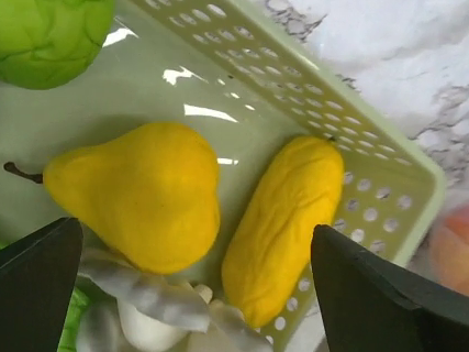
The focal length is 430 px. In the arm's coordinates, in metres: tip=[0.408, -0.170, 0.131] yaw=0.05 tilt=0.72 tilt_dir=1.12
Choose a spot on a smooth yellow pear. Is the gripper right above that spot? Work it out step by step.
Smooth yellow pear: pixel (143, 189)
Spot straight below the gripper: (155, 199)
Error right in the image ≈ -0.005 m
Error up in the image ≈ 0.004 m
Image right, in the arm's axes = (cos(yaw), sin(yaw)) = (cos(0.05), sin(0.05)) = (0.999, 0.050)
Image up, in the arm's axes = (-sin(yaw), cos(yaw)) = (-0.050, 0.999)
Move = error right × image right + error up × image up = -0.005 × (0.999, 0.050) + 0.004 × (-0.050, 0.999) = (-0.005, 0.004) m
Goal = tip + move = (0.408, -0.170) + (-0.005, 0.004) = (0.403, -0.166) m
Distance to move = √((-0.005)² + 0.004²) = 0.006 m
Lined up (within 0.02 m)? 0.006 < 0.02, so yes
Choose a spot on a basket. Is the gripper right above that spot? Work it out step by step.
Basket: pixel (191, 55)
Spot straight below the gripper: (155, 199)
Error right in the image ≈ 0.039 m
Error up in the image ≈ 0.063 m
Image right, in the arm's axes = (cos(yaw), sin(yaw)) = (cos(0.05), sin(0.05)) = (0.999, 0.050)
Image up, in the arm's axes = (-sin(yaw), cos(yaw)) = (-0.050, 0.999)
Move = error right × image right + error up × image up = 0.039 × (0.999, 0.050) + 0.063 × (-0.050, 0.999) = (0.036, 0.065) m
Goal = tip + move = (0.408, -0.170) + (0.036, 0.065) = (0.444, -0.105) m
Distance to move = √(0.036² + 0.065²) = 0.074 m
Lined up (within 0.02 m)? 0.074 ≥ 0.02, so no
